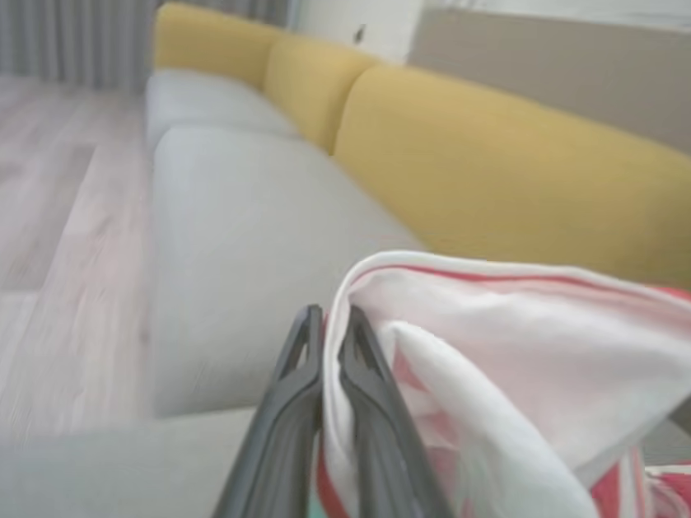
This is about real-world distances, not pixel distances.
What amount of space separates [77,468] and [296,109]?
181.1 cm

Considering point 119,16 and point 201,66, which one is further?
point 119,16

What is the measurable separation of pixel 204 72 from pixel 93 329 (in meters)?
1.953

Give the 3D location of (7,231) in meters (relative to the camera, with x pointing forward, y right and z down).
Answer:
(1.132, -0.999, -0.085)

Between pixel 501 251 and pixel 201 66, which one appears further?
pixel 201 66

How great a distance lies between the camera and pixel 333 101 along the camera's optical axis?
60.86 inches

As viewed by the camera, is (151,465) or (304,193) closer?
(151,465)

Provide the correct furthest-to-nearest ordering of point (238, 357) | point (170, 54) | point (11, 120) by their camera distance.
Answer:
1. point (170, 54)
2. point (11, 120)
3. point (238, 357)

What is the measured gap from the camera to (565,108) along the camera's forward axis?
1.046m

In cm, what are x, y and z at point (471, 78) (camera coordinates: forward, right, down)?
(135.4, 40.9, -58.6)

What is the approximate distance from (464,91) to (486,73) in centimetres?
35.2

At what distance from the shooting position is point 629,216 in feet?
1.996

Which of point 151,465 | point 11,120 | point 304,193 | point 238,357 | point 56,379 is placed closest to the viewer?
point 151,465

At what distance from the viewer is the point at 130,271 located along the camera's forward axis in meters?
1.125

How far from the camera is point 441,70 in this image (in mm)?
1495

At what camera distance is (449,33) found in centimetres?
146.7

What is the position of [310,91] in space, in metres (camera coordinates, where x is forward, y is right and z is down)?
(1.731, -0.146, -0.703)

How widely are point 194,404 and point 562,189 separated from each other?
2.180ft

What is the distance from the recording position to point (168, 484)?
0.292 m

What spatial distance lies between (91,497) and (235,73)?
8.355 ft

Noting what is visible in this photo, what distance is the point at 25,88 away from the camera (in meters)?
2.486

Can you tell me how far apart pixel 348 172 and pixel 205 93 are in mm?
857

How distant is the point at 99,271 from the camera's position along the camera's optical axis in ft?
3.566
